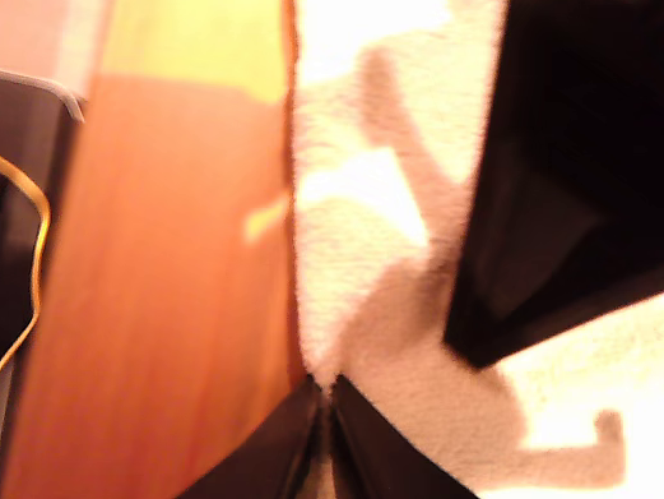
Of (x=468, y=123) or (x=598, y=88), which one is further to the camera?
(x=468, y=123)

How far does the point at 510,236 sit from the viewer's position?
0.105 meters

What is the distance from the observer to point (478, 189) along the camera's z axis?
101mm

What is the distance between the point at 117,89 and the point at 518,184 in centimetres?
8.6

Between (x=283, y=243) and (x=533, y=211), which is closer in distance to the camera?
(x=533, y=211)

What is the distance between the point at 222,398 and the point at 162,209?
44 millimetres

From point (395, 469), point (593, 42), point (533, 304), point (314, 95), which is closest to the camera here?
point (593, 42)

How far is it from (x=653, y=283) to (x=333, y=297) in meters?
0.064

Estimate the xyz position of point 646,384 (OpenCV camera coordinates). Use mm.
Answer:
(76, 33, 143)

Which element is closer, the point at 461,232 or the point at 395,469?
the point at 395,469

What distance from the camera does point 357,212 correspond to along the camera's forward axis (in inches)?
5.36

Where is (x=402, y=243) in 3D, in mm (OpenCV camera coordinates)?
(16, -1, 136)

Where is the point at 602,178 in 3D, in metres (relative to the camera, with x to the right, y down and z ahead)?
(0.039, -0.010, 0.086)

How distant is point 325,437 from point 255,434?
2.4 cm

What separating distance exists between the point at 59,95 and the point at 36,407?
6.7cm

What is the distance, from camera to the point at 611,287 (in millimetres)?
96

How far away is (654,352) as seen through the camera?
14.4 centimetres

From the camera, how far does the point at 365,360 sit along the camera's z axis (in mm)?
130

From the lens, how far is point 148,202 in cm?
12.7

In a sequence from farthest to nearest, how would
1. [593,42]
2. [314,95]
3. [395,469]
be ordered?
[314,95] > [395,469] > [593,42]

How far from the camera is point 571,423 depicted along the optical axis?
138mm

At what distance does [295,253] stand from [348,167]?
24mm

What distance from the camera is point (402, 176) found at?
0.457 feet
